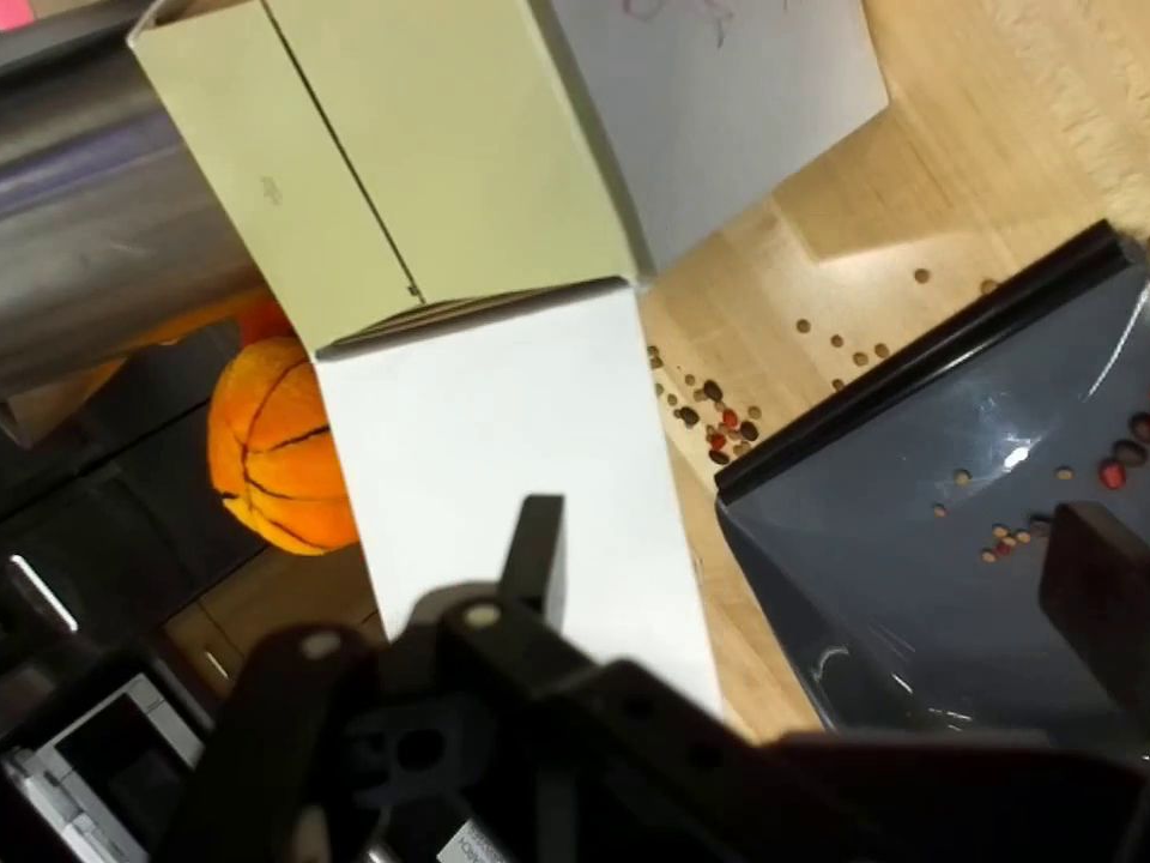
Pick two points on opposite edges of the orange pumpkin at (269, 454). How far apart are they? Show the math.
Actual size ≈ 13.6 cm
Opposite edges: (241, 347), (296, 554)
Apparent size = sqrt((296 - 241)^2 + (554 - 347)^2) = 214 px
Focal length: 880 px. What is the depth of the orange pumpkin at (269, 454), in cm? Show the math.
Depth = focal length * actual size / apparent size = 880 * 13.6 / 214 = 55.9 cm
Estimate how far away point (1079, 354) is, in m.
0.309
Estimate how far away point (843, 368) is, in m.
0.378
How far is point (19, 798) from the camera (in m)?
1.773
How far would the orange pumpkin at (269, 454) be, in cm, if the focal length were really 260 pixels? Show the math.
Depth = focal length * actual size / apparent size = 260 * 13.6 / 214 = 16.5 cm
